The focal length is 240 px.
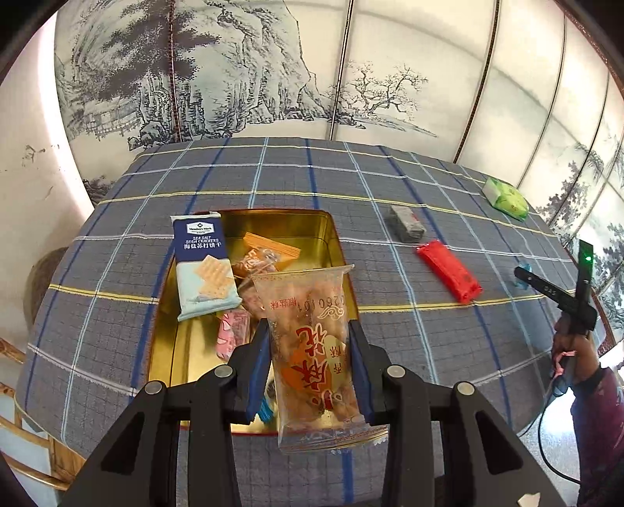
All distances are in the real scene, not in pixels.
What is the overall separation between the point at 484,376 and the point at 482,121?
89.1cm

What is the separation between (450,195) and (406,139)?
1.147ft

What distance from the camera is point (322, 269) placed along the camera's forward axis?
0.12m

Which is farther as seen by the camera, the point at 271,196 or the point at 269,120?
the point at 269,120

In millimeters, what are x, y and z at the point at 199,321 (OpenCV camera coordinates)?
(-117, 60, 230)

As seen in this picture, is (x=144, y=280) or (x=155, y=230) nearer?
(x=144, y=280)

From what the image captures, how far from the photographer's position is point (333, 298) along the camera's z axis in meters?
0.11

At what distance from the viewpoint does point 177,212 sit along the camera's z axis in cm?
33.7

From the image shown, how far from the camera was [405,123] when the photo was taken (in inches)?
25.82

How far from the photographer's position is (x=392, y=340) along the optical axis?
24.0 centimetres

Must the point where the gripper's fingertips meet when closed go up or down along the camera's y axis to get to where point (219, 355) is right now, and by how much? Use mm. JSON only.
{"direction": "down", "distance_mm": 41}

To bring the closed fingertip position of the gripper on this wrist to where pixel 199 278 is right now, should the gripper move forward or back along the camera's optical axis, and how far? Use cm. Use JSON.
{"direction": "forward", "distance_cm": 7.2}

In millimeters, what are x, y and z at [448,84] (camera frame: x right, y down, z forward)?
(453, -595, 521)

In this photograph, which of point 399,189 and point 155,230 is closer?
point 155,230

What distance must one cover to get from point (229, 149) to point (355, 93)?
1.400 feet

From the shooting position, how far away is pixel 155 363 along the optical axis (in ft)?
0.51

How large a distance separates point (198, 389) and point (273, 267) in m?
0.18

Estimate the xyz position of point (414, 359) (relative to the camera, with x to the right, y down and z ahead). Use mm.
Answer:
(112, 101, 226)

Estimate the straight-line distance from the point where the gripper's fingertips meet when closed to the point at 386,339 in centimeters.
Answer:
14.4

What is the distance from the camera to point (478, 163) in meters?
0.74

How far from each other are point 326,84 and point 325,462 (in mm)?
816

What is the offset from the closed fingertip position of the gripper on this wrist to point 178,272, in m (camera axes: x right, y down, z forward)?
(-0.121, -0.028, 0.067)

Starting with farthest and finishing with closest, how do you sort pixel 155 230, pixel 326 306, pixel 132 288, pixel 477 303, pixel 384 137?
pixel 384 137, pixel 155 230, pixel 477 303, pixel 132 288, pixel 326 306

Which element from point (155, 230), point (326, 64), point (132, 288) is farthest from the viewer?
point (326, 64)

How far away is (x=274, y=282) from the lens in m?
0.11

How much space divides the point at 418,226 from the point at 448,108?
62.6 cm

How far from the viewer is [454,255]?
1.119ft
